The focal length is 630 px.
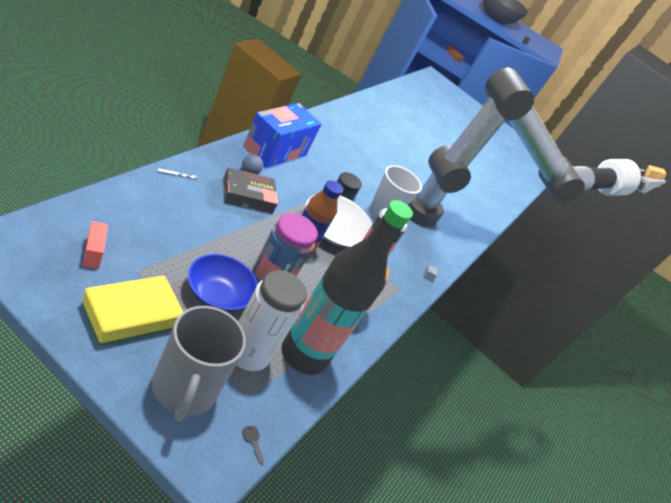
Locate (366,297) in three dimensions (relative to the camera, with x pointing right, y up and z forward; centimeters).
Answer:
(4.0, -5.9, 80.2)

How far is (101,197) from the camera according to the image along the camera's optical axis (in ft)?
3.22

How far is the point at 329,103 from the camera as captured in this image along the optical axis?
1.50 m

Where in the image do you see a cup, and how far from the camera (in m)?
[392,191], 1.193 m

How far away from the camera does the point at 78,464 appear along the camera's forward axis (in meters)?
1.58

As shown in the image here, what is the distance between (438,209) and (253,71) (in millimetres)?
1292

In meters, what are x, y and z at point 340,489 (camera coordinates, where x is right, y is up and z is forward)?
(0.016, -0.696, 1.844)

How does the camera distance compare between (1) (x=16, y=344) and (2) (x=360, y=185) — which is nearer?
(2) (x=360, y=185)

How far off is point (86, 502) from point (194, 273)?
922 mm

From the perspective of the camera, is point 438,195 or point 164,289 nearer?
point 164,289

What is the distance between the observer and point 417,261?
121.4cm

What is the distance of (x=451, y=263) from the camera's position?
1257mm

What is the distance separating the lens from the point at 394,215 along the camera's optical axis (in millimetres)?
740

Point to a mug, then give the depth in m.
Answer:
(184, 371), 0.728 m

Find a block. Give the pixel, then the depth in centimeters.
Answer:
(95, 245), 86.5 centimeters

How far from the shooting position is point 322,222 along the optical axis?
102.8cm

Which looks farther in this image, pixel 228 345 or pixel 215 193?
pixel 215 193

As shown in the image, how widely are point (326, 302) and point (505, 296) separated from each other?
66.50 inches

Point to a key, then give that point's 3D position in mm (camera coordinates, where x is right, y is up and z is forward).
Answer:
(253, 439), at (-105, -238, 799)

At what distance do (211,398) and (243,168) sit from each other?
0.51 m

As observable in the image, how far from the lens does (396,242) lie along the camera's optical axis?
1.05 metres
